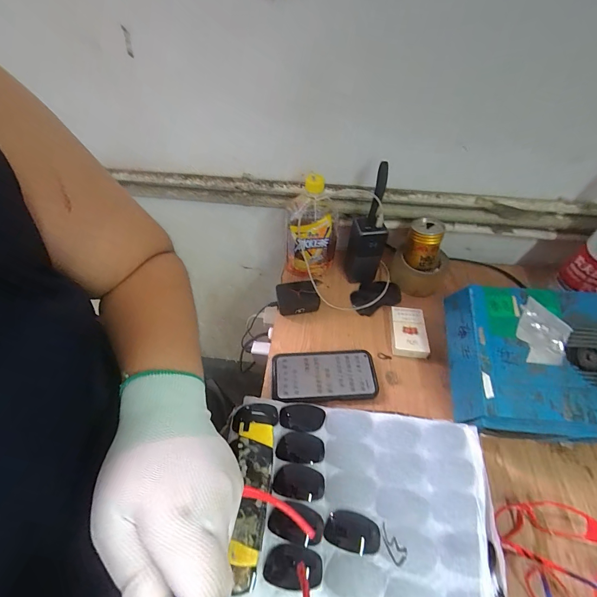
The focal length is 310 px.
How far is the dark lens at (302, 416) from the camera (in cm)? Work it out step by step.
Opposite edges: (279, 415), (325, 420)
Physical span across the line of sight ≈ 5.7 cm
Span in the image = √((325 - 279)² + (420 - 415)²) = 46 px
Depth = focal length × physical span / span in the image = 310 × 5.7 / 46 = 38.4 cm
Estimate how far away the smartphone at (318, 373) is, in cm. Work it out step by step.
Opposite edges: (271, 379), (376, 374)
Physical span across the line of sight ≈ 16.5 cm
Span in the image = √((376 - 271)² + (379 - 374)²) = 105 px
Depth = focal length × physical span / span in the image = 310 × 16.5 / 105 = 48.7 cm
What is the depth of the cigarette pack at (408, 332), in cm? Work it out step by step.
Opposite edges: (410, 308), (410, 357)
Physical span across the line of sight ≈ 8.7 cm
Span in the image = 357 - 308 = 49 px
Depth = focal length × physical span / span in the image = 310 × 8.7 / 49 = 55.0 cm
